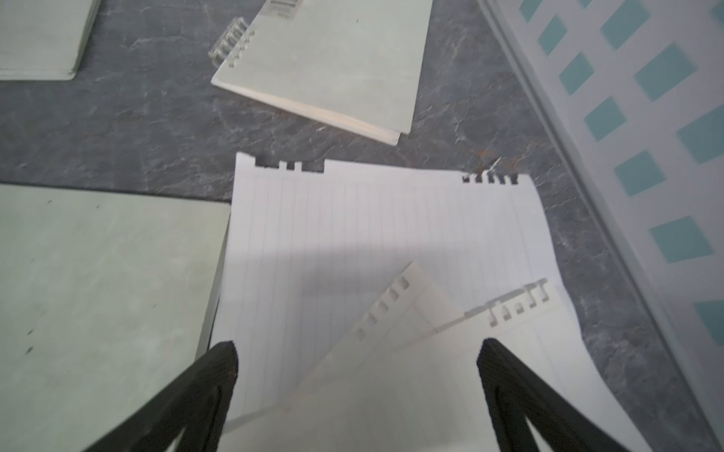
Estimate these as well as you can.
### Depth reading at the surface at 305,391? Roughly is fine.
Close to 126 millimeters.

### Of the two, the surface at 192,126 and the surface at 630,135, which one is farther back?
Probably the surface at 630,135.

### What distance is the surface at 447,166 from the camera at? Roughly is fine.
Close to 193 millimeters.

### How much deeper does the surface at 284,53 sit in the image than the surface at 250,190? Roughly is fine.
Around 46 millimeters, I think.

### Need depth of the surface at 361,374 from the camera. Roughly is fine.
It's 132 millimeters away.

